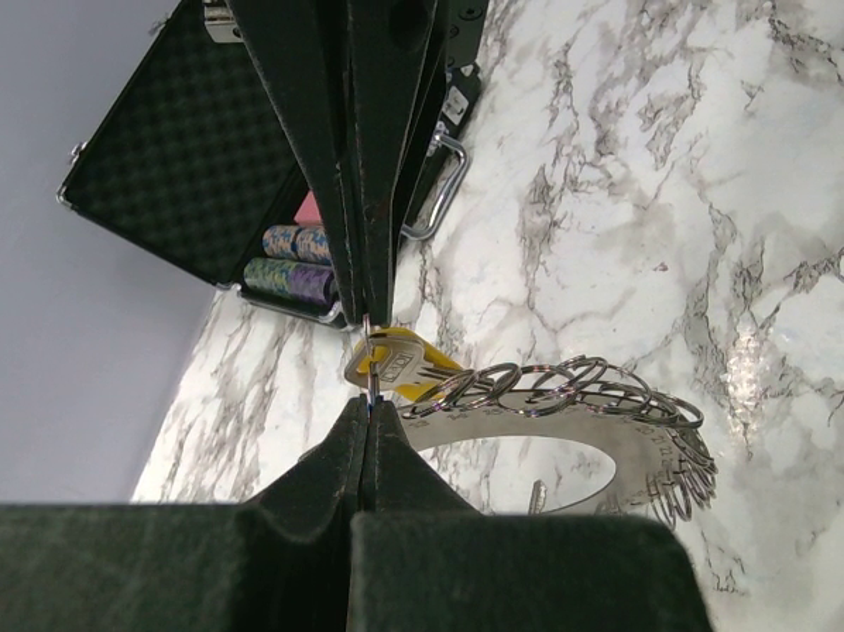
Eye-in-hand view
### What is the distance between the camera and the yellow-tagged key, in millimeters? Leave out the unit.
152

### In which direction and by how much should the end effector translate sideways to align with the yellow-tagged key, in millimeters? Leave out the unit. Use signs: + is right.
7

